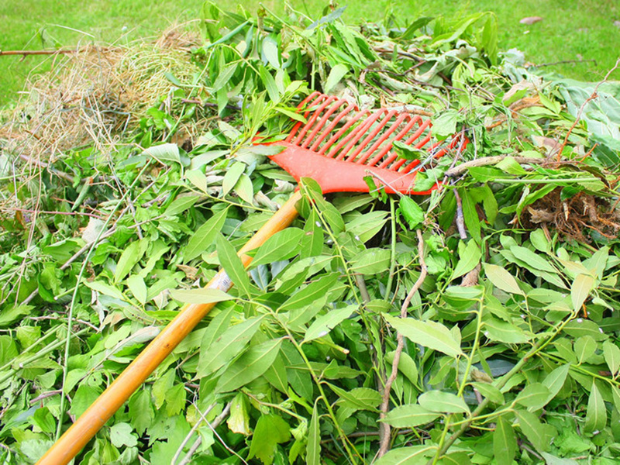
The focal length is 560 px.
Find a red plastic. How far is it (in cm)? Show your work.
Position in the image: (357, 146)
Endpoints: (270, 143), (459, 151)
Span in the image = √((459 - 270)² + (151 - 143)²) = 189 px
Real span ≈ 39.7 cm
Distance from the camera = focal length × real span / span in the image = 560 × 39.7 / 189 = 117.6 cm
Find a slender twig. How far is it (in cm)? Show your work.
Position in the image: (74, 298)
Endpoints: (56, 438), (149, 161)
Span in the image = √((149 - 56)² + (438 - 161)²) = 292 px
Real span ≈ 52.7 cm
Distance from the camera = focal length × real span / span in the image = 560 × 52.7 / 292 = 101.1 cm
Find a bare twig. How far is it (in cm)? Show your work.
Position in the image: (399, 352)
Endpoints: (377, 456), (421, 231)
Span in the image = √((421 - 377)² + (456 - 231)²) = 229 px
Real span ≈ 36.6 cm
Distance from the camera = focal length × real span / span in the image = 560 × 36.6 / 229 = 89.5 cm
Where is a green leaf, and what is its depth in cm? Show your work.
Position in the image: (426, 334)
Endpoints: (384, 316), (462, 352)
Span in the image = √((462 - 384)² + (352 - 316)²) = 86 px
Real span ≈ 12.2 cm
Distance from the camera = focal length × real span / span in the image = 560 × 12.2 / 86 = 79.4 cm
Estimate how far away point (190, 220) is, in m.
1.12
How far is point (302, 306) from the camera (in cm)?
83.6
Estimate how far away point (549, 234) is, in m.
1.05
